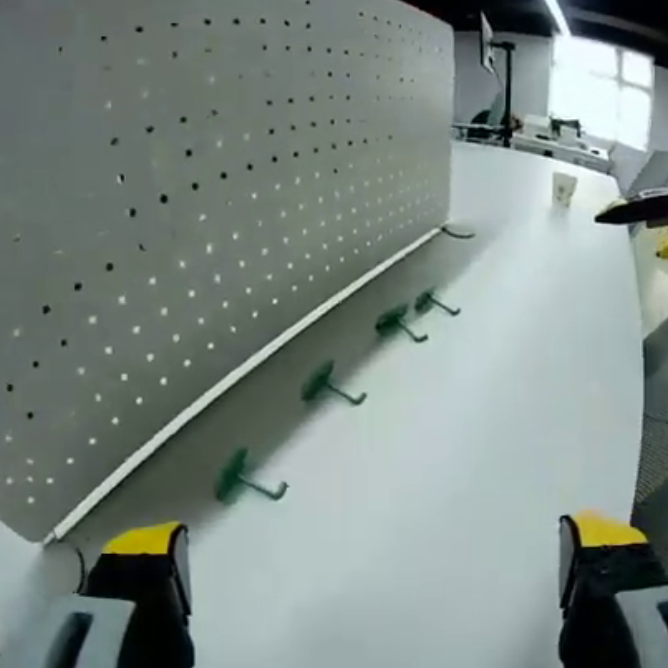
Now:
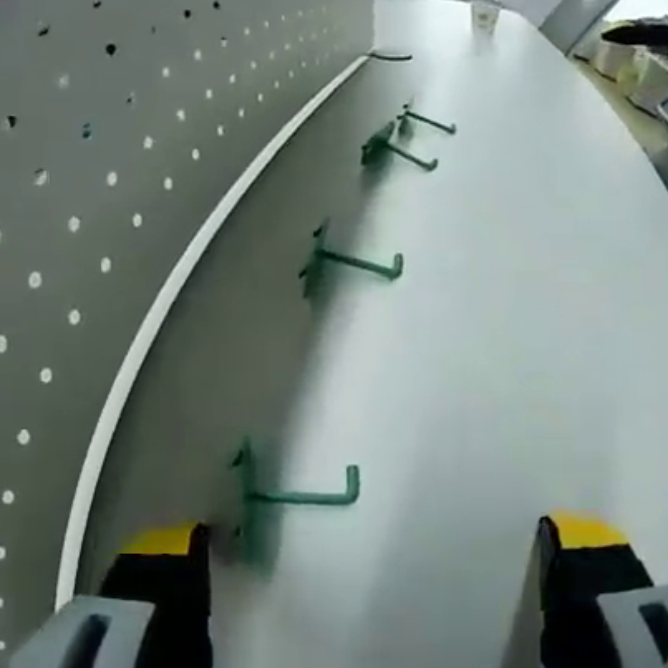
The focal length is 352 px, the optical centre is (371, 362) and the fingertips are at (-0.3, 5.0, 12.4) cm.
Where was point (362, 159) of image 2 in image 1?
[375, 328]
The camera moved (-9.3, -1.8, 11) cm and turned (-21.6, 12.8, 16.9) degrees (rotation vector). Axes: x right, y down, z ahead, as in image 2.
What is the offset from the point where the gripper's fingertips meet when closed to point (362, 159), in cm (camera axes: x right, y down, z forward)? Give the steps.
Match in image 1: (375, 328)
Lens distortion: large, but it mostly cancels out here
With the camera's turn undone = (375, 328) rotated by (21.6, -12.8, -16.9) degrees = (258, 193)
Parallax in x = 258 - 362 = -104 px
Pixels from centre = 258 - 371 = -113 px
Depth = (focal length × move right - pixels from centre × move ahead) / parallax = (352 × (-9.3) - (-113) × 11) / (-104) = (-3273.6 - (-1243)) / (-104) = -2030.6 / (-104) = 19.5 cm
Right of the camera ≈ -0.6 cm
Down from the camera ≈ -12.8 cm
Offset = (right, down, depth) - fingertips = (-0.6, -12.8, 19.5) - (-0.3, 5.0, 12.4) = (-0.3, -17.8, 7.1) cm
Would the fingertips close on that exact spot? no
